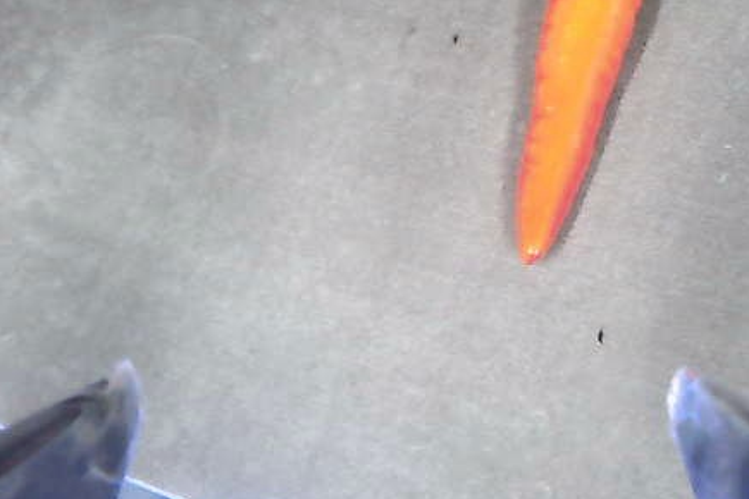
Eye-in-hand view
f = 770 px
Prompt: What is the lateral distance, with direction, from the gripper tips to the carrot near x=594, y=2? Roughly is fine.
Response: right: 3 inches

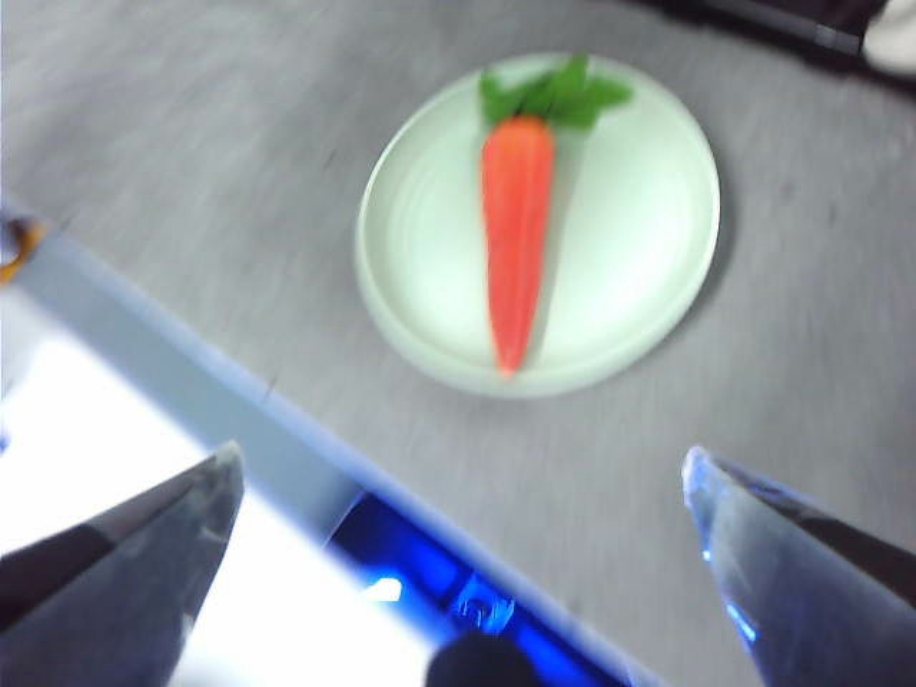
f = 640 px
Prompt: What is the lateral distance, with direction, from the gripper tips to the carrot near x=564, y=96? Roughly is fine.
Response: right: 2 inches

